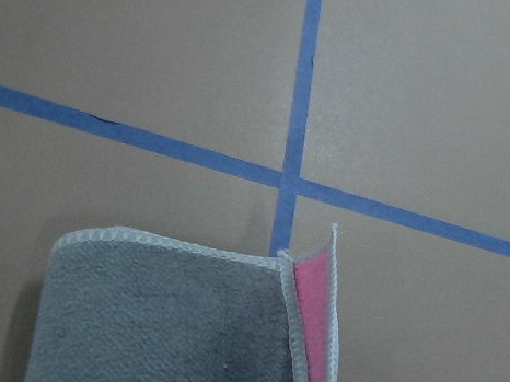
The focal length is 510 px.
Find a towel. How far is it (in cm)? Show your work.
Pixel: (169, 374)
Edges: (31, 356), (305, 356)
Size in the image = 305 - 31 = 274 px
True size: about 10.5 cm
Distance = focal length * true size / size in the image = 510 * 10.5 / 274 = 19.5 cm
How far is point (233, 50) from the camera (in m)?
0.284
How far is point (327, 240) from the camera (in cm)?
26.2
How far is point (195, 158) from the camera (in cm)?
25.4
